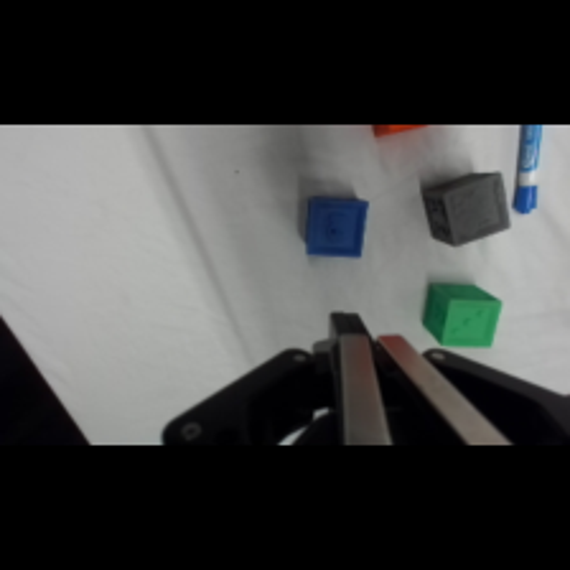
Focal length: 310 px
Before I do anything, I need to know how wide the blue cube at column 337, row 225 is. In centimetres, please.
5.7 centimetres.
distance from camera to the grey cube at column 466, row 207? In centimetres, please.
29.6 centimetres.
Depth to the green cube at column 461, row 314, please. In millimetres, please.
330 millimetres.
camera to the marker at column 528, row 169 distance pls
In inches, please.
12.6 inches.
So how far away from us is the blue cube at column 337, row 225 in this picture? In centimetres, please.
30.3 centimetres.
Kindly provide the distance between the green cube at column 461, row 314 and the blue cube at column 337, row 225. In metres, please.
0.167 metres.
